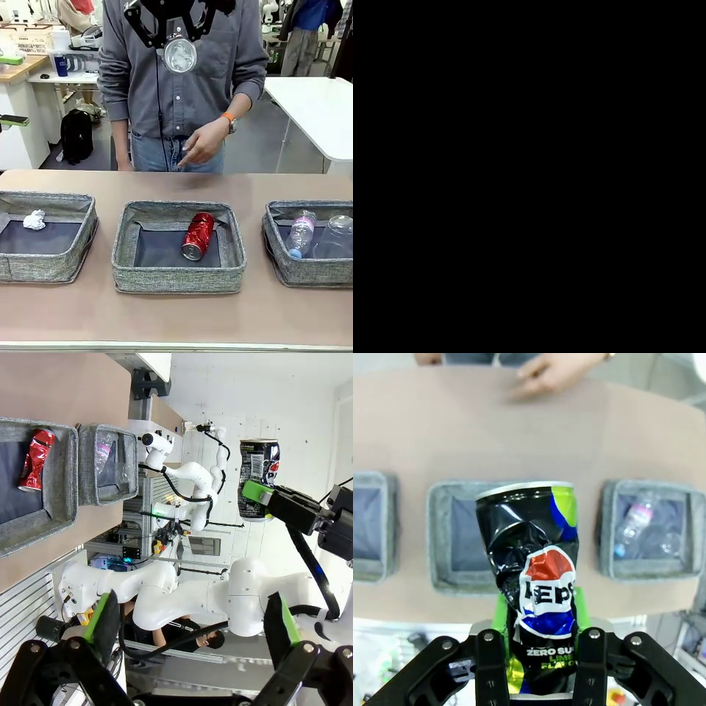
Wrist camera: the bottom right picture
Question: Guess how far the dark printed can at (x=532, y=596) is from the lens. Report lengths in cm.
Answer: 11.1cm

Question: The spot at (x=532, y=631) and the dark printed can at (x=532, y=596): distance, in cm?
Answer: 1.6cm

Question: The spot at (x=532, y=631) closer than the spot at (x=579, y=526)? (yes/no)
Answer: yes

